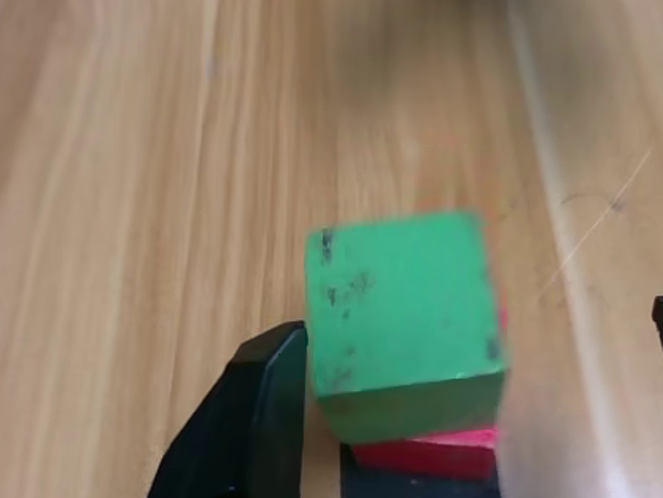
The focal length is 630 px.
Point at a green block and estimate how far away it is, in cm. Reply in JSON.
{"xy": [407, 342], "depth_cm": 13.5}
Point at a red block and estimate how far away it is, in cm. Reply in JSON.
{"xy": [449, 454], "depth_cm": 17.3}
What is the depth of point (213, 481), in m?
0.078
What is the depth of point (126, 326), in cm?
22.4
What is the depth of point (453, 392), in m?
0.138
